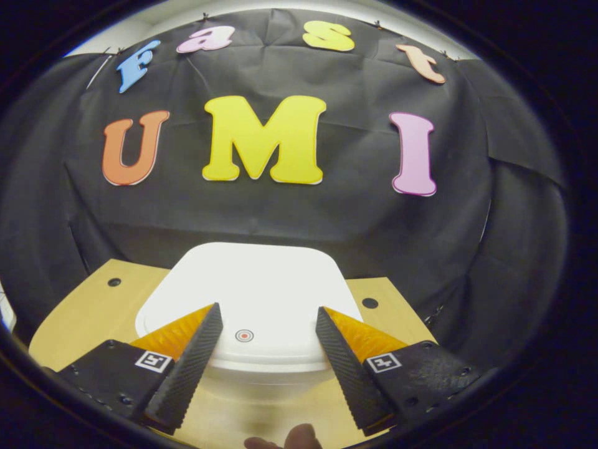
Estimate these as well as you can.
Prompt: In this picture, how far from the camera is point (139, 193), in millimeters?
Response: 528 mm

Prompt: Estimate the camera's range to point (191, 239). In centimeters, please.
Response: 59.1 cm

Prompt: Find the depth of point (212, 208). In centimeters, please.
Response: 56.6 cm

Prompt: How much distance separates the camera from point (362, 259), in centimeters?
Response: 64.0 cm

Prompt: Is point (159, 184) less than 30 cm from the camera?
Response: No

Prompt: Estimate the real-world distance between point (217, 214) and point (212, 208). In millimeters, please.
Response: 26 mm

